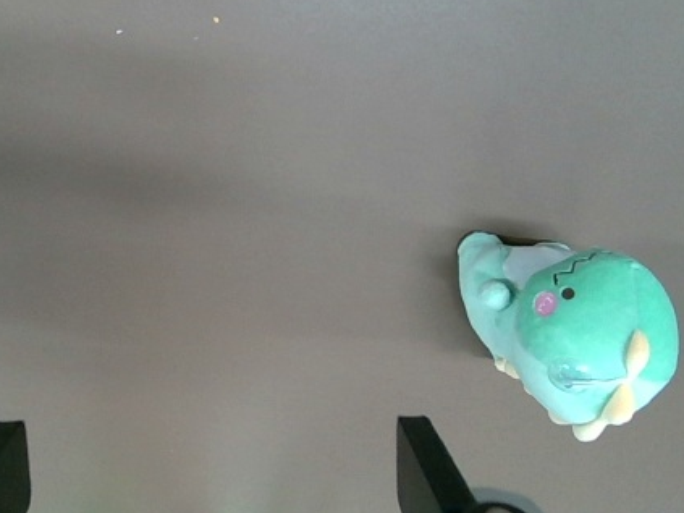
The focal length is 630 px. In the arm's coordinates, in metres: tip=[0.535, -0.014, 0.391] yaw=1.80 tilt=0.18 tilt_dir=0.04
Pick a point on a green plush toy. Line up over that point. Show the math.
Green plush toy: pixel (574, 335)
Where the gripper would land: (253, 138)
Offset right in the image ≈ 0.216 m
Offset up in the image ≈ -0.100 m
Image right, in the arm's axes = (cos(yaw), sin(yaw)) = (cos(1.80), sin(1.80)) = (-0.227, 0.974)
Image up, in the arm's axes = (-sin(yaw), cos(yaw)) = (-0.974, -0.227)
Move = offset right × image right + offset up × image up = 0.216 × (-0.227, 0.974) + (-0.100) × (-0.974, -0.227) = (0.048, 0.233) m
Target = tip + move = (0.535, -0.014) + (0.048, 0.233) = (0.583, 0.219) m
Distance to move = √(0.048² + 0.233²) = 0.238 m
Lined up before moving (within 0.02 m)? 0.238 ≥ 0.02, so no
